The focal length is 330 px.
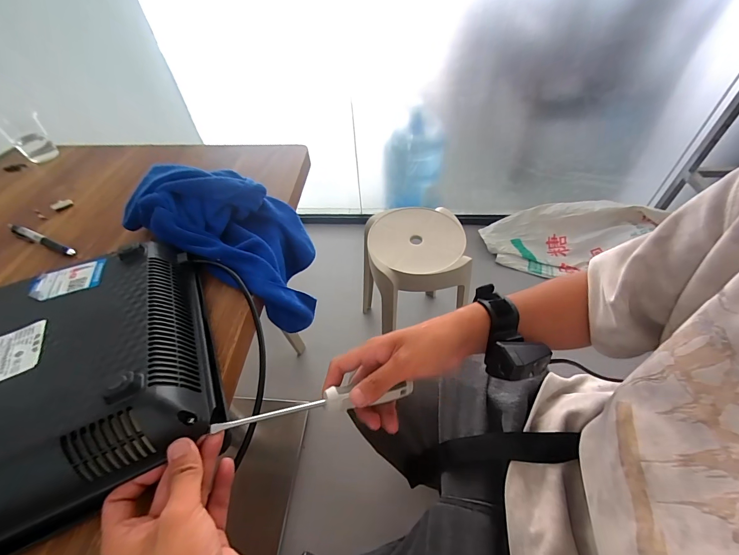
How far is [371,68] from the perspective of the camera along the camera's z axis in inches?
41.05

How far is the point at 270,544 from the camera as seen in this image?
92.0 centimetres

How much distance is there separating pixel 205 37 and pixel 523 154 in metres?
1.236

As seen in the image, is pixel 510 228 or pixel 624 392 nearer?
pixel 624 392

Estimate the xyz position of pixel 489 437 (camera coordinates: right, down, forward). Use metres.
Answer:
(0.149, 0.197, 0.413)

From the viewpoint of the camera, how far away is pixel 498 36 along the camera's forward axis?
0.970 meters

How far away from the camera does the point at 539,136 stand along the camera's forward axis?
4.097ft

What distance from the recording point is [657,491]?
0.244 metres

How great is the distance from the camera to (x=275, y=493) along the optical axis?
0.985 m

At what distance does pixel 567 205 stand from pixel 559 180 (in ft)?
0.435

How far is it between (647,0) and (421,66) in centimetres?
70.0

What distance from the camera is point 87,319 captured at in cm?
31.8

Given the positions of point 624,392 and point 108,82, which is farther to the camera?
point 108,82

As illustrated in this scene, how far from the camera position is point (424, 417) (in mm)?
520

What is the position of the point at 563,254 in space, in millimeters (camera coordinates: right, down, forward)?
(808, -98, 1366)

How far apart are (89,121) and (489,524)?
4.760 ft

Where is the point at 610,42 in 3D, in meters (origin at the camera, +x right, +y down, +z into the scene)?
(0.764, -0.746, 1.026)

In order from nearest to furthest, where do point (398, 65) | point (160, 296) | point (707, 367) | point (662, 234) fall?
point (707, 367) < point (662, 234) < point (160, 296) < point (398, 65)

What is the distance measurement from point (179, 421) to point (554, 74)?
4.403 feet

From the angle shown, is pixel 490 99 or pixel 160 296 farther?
pixel 490 99

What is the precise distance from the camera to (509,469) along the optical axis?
14.81 inches

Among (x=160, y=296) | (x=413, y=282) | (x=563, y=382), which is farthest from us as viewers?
(x=413, y=282)

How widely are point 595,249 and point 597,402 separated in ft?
3.782
